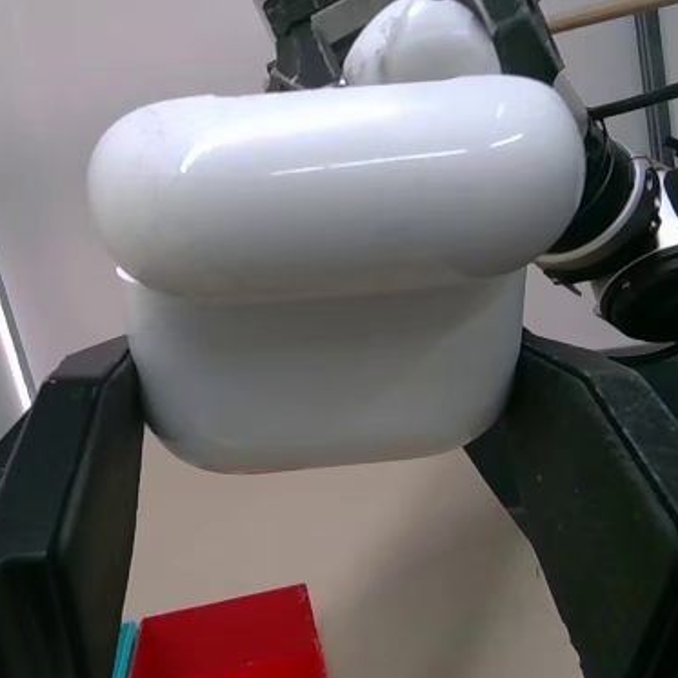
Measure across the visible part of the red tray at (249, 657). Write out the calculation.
Physical size ≈ 7.6 cm
Opposite edges: (133, 657), (322, 657)
Apparent size = 322 - 133 = 189 px
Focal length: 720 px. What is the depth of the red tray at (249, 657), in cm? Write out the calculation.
Distance from the camera = focal length × physical size / apparent size = 720 × 7.6 / 189 = 29.0 cm
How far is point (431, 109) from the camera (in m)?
0.071
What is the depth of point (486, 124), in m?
0.070
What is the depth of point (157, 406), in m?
0.090
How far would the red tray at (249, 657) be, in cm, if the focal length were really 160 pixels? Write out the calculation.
Distance from the camera = focal length × physical size / apparent size = 160 × 7.6 / 189 = 6.4 cm
